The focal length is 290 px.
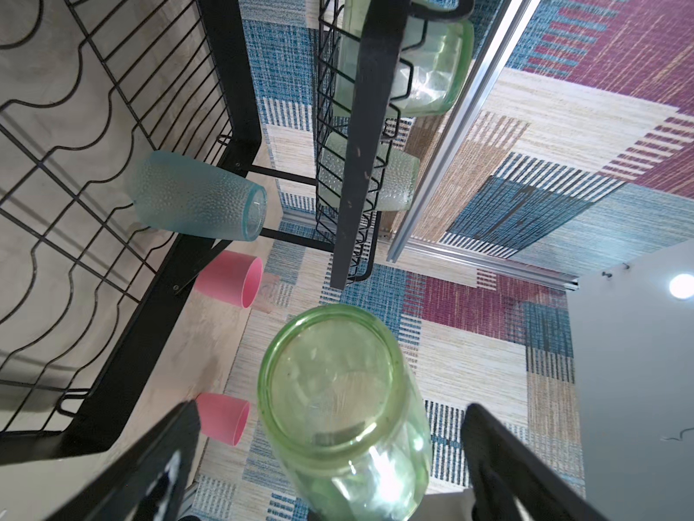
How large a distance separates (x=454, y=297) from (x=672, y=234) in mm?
474

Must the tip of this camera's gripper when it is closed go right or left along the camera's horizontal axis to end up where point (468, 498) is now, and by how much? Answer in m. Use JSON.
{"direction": "right", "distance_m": 0.091}

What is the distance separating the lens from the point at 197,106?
1.176 ft

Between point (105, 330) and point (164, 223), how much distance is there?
11.8cm

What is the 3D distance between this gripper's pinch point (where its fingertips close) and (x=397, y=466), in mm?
64

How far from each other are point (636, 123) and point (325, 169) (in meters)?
0.516

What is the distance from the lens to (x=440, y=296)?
92.4 cm

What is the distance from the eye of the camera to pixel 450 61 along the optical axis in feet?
0.663

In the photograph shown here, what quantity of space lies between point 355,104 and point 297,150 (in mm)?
610

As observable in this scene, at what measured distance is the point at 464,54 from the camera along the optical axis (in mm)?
204

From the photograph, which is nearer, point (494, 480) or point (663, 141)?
point (494, 480)

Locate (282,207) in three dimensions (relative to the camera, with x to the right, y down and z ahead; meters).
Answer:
(-0.216, -0.162, 0.935)

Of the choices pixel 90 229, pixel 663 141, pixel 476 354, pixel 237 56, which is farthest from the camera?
pixel 476 354

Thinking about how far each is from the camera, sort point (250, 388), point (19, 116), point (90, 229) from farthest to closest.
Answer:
point (250, 388)
point (90, 229)
point (19, 116)

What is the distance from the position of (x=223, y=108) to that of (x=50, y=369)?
1.171 ft

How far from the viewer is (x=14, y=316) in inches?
7.92

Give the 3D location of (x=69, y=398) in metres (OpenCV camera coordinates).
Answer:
(-0.271, 0.126, 0.270)

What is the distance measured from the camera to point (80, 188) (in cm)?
22.6

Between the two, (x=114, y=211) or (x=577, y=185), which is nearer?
(x=114, y=211)

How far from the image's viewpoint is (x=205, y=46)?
348 mm

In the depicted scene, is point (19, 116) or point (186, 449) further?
point (19, 116)

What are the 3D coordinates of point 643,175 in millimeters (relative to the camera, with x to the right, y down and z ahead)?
(525, -142, 547)

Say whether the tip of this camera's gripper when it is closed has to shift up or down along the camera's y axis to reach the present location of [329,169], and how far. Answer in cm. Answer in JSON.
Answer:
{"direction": "up", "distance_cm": 12.9}

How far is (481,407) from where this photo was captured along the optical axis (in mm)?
95

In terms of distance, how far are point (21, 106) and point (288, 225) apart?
795 millimetres

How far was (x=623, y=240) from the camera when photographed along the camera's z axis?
0.718 meters

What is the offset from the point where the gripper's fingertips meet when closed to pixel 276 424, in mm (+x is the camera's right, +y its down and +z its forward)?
(-21, 11, 18)
